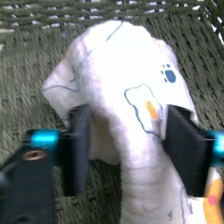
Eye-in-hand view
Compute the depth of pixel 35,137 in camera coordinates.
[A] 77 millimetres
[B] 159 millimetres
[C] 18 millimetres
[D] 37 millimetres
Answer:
[A] 77 millimetres
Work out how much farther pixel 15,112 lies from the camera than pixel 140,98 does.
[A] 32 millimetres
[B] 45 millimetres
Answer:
[B] 45 millimetres
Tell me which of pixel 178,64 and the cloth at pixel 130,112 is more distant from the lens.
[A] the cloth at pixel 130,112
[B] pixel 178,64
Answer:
[B] pixel 178,64
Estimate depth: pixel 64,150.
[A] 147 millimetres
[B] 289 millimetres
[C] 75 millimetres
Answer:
[C] 75 millimetres
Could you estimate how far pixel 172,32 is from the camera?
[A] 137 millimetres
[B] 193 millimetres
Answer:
[B] 193 millimetres
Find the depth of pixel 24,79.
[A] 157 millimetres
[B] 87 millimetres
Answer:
[A] 157 millimetres
